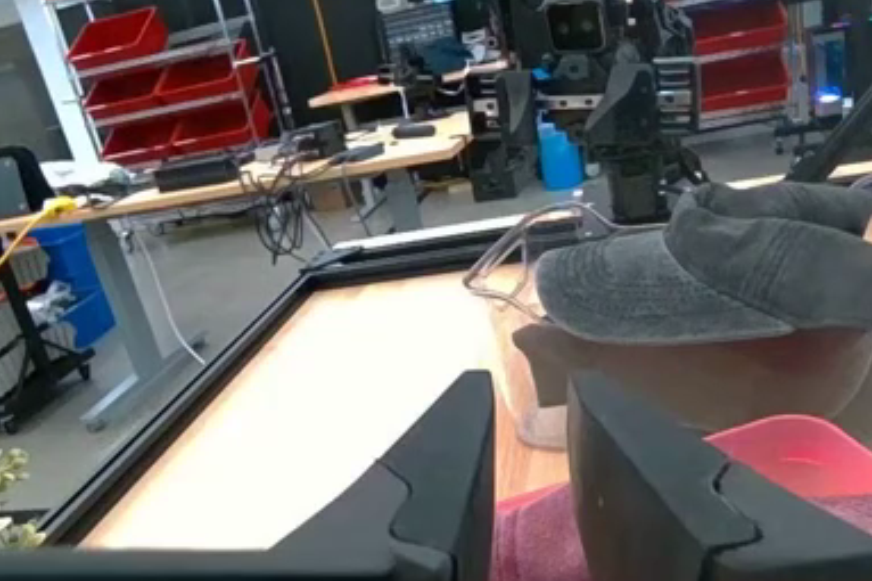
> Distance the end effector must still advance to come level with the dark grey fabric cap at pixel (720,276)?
~25.2cm.
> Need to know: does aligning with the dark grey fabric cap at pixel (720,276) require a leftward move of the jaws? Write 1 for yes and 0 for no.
0
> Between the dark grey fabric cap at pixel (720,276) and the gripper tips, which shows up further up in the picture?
The dark grey fabric cap at pixel (720,276).
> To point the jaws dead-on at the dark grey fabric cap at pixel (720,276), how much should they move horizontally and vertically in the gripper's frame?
Right 11.6cm and down 6.9cm.
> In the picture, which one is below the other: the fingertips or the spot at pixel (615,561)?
The spot at pixel (615,561).
